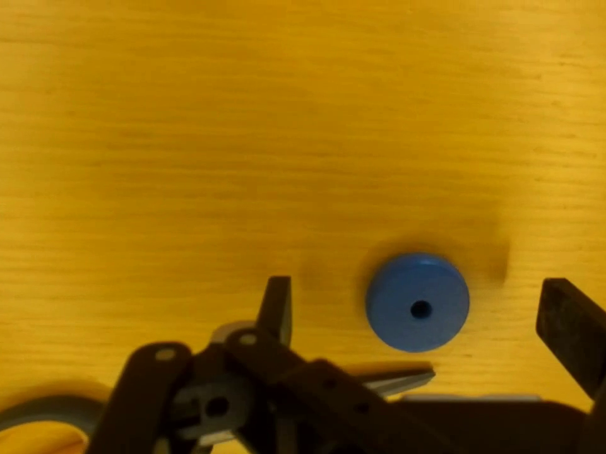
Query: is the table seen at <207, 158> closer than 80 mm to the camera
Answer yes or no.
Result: No
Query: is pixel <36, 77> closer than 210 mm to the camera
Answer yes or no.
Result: Yes
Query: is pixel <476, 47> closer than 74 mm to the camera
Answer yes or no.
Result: No
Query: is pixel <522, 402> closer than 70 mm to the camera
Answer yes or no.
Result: No
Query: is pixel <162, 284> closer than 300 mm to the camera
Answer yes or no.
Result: Yes
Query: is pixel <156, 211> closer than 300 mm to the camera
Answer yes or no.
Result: Yes
